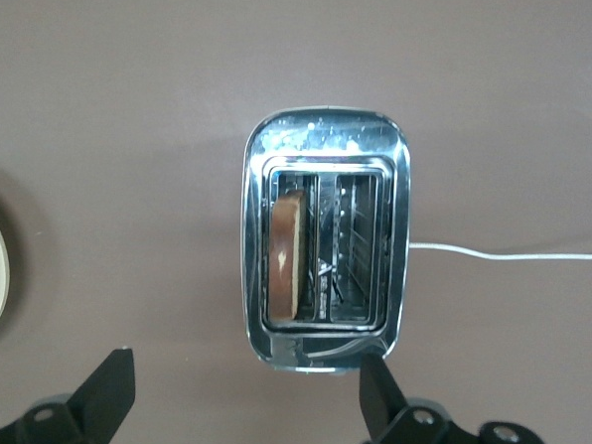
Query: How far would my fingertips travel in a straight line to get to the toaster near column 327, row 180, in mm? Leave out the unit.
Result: 211
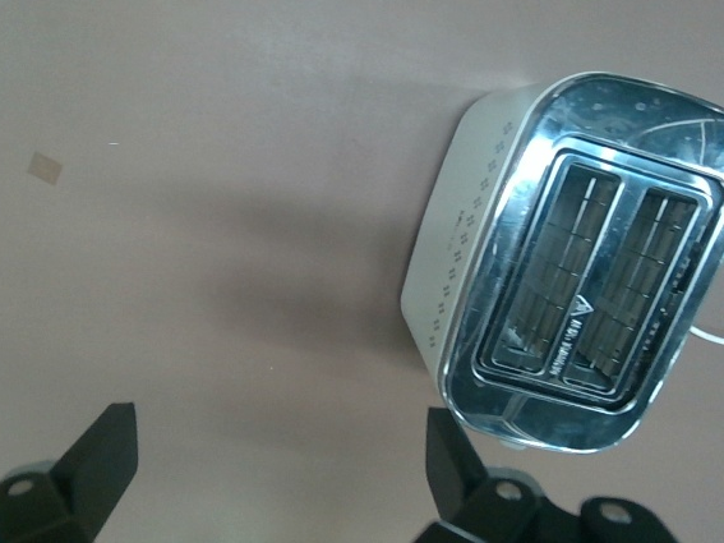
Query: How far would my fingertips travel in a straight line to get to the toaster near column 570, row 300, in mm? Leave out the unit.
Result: 235
